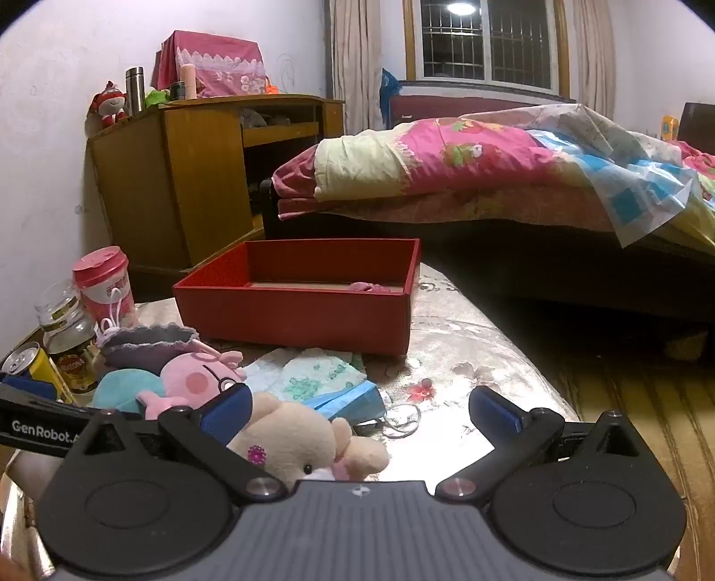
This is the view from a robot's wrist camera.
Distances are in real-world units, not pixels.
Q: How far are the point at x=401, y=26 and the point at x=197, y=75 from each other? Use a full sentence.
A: A string stretched from the point at x=401, y=26 to the point at x=197, y=75 would measure 87.0 inches.
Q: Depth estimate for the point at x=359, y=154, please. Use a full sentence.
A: The photo places the point at x=359, y=154 at a depth of 22.4 inches.
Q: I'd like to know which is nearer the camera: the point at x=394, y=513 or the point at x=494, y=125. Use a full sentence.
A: Of the point at x=394, y=513 and the point at x=494, y=125, the one in front from the camera's view is the point at x=394, y=513.
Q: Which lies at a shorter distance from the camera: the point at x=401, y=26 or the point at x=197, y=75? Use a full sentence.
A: Looking at the point at x=401, y=26 and the point at x=197, y=75, the camera sits closer to the point at x=197, y=75.
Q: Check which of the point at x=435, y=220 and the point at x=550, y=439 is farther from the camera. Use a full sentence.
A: For the point at x=435, y=220 versus the point at x=550, y=439, the deeper object is the point at x=435, y=220.
